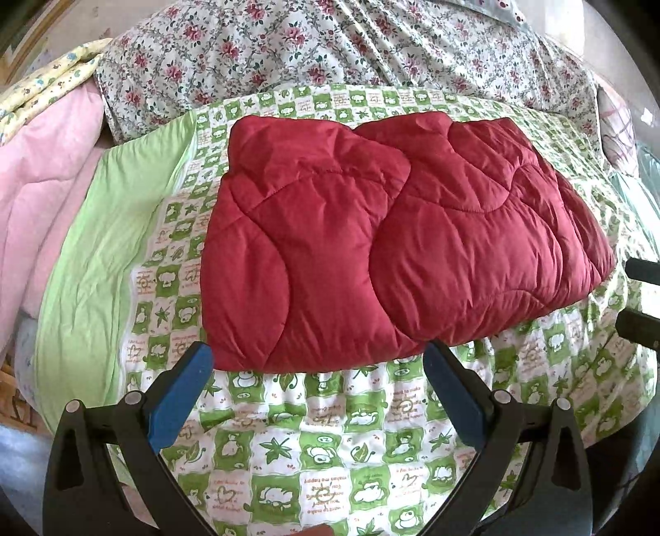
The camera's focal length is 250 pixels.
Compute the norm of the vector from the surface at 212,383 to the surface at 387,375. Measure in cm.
Around 17.3 cm

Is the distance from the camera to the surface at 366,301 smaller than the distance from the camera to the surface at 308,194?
Yes

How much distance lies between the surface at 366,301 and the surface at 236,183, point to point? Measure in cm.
Around 18.1 cm

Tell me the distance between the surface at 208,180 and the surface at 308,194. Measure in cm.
Around 29.4 cm

